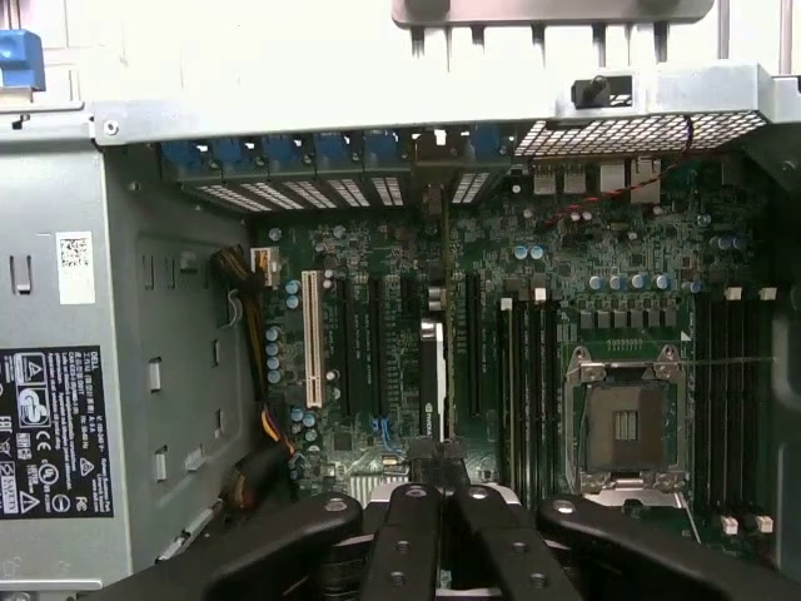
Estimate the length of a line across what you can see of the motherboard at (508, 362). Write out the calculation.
Real span ≈ 31.7 cm
Opposite edges: (268, 368), (769, 356)
Apparent span = √((769 − 268)² + (368 − 356)²) = 501 px
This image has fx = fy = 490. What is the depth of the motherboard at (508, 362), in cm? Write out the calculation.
Depth = focal length × real span / apparent span = 490 × 31.7 / 501 = 31.0 cm
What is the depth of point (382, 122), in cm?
16.4
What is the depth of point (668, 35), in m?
0.321
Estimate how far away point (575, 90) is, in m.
0.161
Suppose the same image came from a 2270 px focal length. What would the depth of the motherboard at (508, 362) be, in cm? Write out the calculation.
Depth = focal length × real span / apparent span = 2270 × 31.7 / 501 = 143.6 cm
